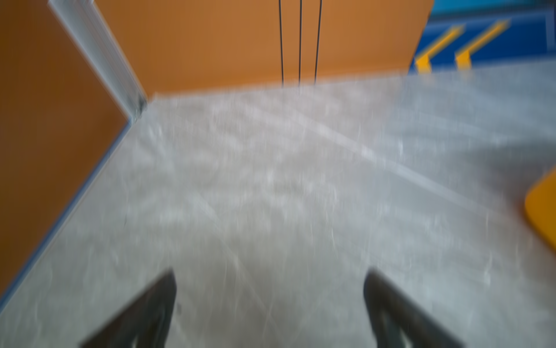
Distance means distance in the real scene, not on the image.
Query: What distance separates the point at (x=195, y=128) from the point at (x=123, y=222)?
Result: 7.1 inches
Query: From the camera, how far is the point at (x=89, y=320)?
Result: 6.8 inches
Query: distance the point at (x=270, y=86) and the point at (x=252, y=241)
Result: 12.9 inches
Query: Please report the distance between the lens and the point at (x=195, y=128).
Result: 13.8 inches
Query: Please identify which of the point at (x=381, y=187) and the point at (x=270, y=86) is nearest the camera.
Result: the point at (x=381, y=187)
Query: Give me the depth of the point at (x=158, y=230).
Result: 8.8 inches
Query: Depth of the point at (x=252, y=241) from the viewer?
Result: 8.1 inches
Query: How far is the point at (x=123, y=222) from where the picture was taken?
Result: 9.3 inches
